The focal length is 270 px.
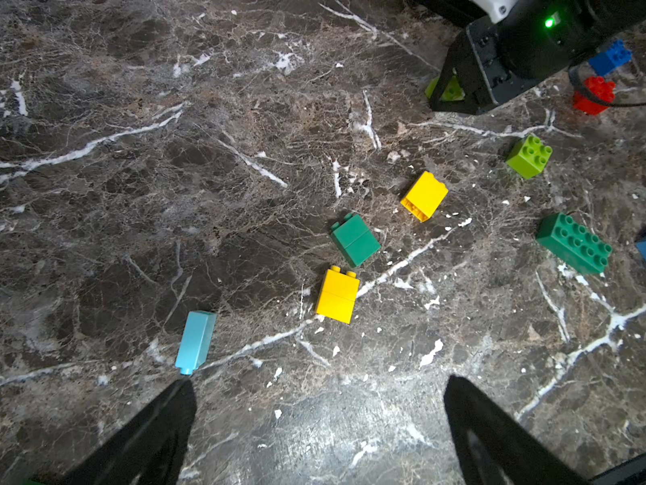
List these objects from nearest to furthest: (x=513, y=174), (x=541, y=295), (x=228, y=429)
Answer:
(x=228, y=429) → (x=541, y=295) → (x=513, y=174)

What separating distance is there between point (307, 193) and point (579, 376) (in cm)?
32.6

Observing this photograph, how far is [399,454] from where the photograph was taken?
246 millimetres

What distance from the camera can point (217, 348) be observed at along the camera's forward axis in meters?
0.239

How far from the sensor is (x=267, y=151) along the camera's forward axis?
0.925 feet

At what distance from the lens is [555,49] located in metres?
0.196

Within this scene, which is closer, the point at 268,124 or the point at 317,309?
the point at 317,309

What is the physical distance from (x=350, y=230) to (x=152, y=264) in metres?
0.185

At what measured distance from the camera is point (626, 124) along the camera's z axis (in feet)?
1.199

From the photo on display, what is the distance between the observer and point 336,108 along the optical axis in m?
0.305

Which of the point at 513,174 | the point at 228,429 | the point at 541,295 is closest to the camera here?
the point at 228,429

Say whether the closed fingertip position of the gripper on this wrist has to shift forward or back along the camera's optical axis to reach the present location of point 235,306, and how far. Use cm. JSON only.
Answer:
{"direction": "forward", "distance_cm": 15.1}

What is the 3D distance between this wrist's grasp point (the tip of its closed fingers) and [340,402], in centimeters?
17.3

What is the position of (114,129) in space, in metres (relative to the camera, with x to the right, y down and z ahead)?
(-0.208, -0.106, 0.262)

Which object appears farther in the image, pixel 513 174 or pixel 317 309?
pixel 513 174

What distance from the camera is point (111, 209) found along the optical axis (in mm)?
247

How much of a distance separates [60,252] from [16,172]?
0.281 feet

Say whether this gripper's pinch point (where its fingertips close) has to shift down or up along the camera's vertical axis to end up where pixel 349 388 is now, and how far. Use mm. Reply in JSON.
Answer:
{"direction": "down", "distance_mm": 75}

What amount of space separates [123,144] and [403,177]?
11.37 inches

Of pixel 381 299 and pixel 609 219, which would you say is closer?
pixel 381 299

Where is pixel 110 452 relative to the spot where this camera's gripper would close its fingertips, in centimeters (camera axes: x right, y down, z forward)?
(-4.7, -0.2, -3.3)

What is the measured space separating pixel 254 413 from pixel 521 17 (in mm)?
360

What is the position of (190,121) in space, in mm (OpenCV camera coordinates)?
(-138, -119, 276)

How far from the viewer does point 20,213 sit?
23.5 centimetres

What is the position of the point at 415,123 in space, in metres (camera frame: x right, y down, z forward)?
(0.107, -0.130, 0.317)

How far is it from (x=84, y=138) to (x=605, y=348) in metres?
0.567

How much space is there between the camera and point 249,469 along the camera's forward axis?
8.88 inches
